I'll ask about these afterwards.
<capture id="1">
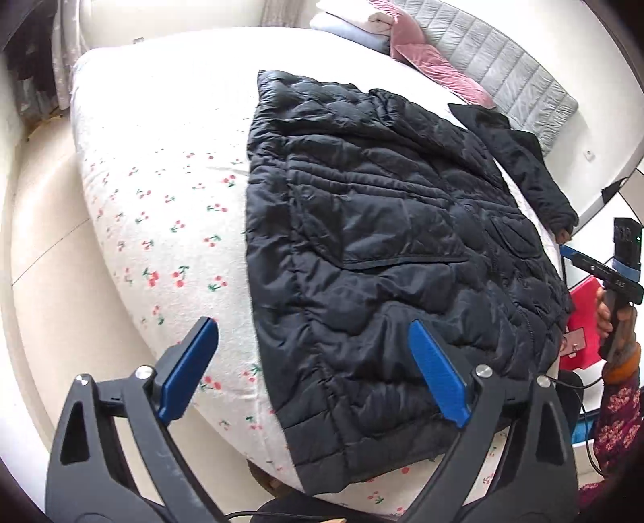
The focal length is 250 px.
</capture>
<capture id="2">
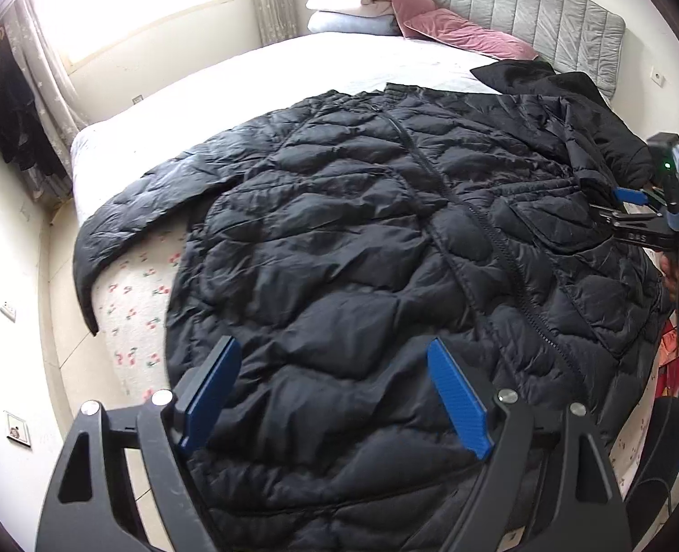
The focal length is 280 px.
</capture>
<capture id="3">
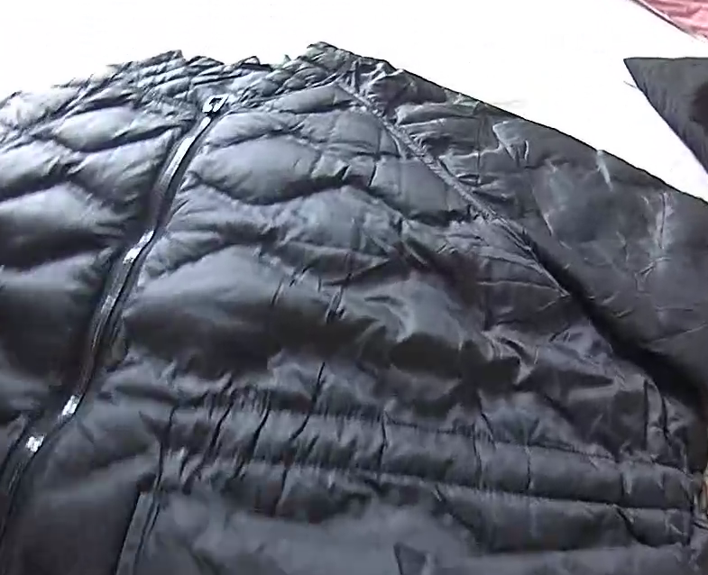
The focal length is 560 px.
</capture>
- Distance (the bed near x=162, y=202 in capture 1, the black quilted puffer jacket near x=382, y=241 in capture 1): 22.4 cm.
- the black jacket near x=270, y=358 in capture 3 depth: 22.4 cm.
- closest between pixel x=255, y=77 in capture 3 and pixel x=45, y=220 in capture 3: Pixel x=45, y=220 in capture 3.
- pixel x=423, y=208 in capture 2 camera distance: 28.0 cm.
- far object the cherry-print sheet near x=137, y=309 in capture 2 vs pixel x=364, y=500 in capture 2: The cherry-print sheet near x=137, y=309 in capture 2.
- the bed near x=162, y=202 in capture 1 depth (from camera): 21.6 cm.
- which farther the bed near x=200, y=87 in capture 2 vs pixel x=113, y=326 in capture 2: The bed near x=200, y=87 in capture 2.
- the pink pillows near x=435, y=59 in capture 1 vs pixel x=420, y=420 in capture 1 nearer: Pixel x=420, y=420 in capture 1.
